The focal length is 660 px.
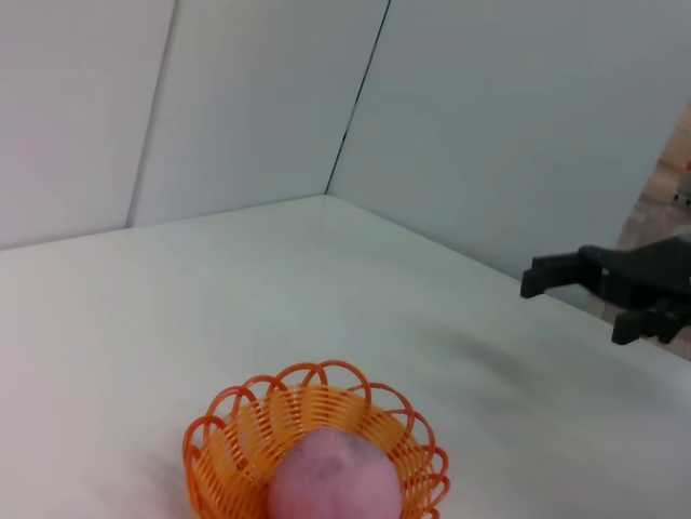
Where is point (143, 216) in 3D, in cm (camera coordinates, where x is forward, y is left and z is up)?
(62.1, 18.3, 4.3)

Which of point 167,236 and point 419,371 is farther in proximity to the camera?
point 167,236

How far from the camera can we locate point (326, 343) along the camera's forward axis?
0.532 metres

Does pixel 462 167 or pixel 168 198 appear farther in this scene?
pixel 462 167

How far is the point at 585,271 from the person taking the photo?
1.625 ft

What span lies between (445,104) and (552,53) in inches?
5.53

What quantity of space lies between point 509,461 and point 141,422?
9.85 inches

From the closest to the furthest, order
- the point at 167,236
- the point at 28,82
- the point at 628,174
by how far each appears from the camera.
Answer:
1. the point at 28,82
2. the point at 167,236
3. the point at 628,174

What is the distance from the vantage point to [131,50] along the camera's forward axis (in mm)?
522

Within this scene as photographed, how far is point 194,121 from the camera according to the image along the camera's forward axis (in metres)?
0.625

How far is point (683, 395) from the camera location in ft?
2.224

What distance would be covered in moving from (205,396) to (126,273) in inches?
6.42

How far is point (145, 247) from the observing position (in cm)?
58.8

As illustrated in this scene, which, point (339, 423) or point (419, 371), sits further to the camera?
point (419, 371)

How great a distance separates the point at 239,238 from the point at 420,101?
342 millimetres

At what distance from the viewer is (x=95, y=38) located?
1.598 ft

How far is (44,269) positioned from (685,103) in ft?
2.274

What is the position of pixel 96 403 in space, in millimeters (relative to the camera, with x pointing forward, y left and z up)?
(380, 138, -81)

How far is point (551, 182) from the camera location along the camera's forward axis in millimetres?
831

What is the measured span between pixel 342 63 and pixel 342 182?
179mm

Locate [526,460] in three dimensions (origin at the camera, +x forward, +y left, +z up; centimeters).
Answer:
(47.0, -13.3, -14.0)

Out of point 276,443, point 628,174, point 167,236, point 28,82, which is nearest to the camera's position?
point 276,443

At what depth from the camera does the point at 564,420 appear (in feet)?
1.786
